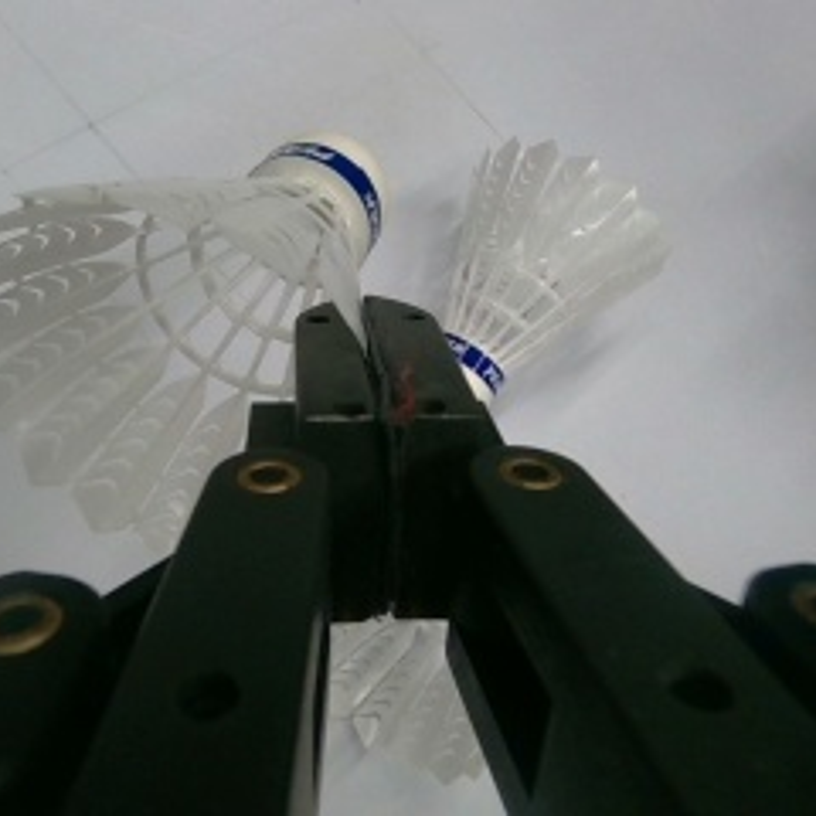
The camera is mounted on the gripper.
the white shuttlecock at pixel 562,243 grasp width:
2.1 in
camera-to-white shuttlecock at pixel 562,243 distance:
7.9 in
